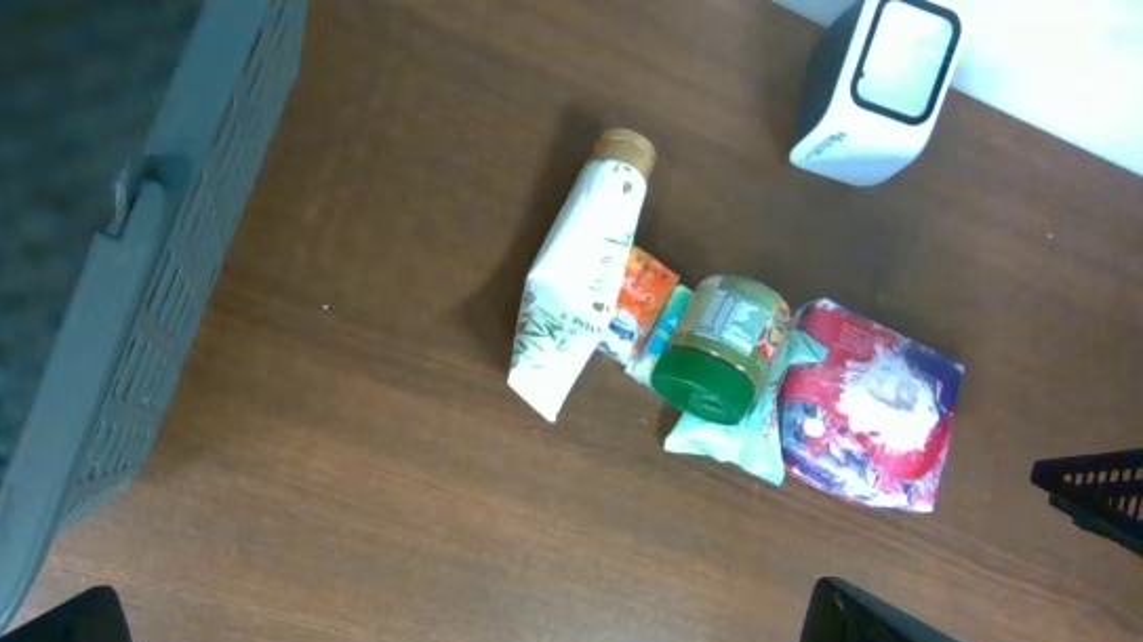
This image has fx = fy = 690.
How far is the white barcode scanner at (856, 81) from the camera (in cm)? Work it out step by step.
Real size ≈ 10.5 cm
Edges: (808, 65), (938, 109)
Size in pixels = sqrt((938 - 808)^2 + (109 - 65)^2) = 137 px
Distance from the camera = focal length * real size / size in pixels = 690 * 10.5 / 137 = 52.9 cm
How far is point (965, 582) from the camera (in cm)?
55.1
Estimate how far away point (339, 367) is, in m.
0.468
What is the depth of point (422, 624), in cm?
45.8
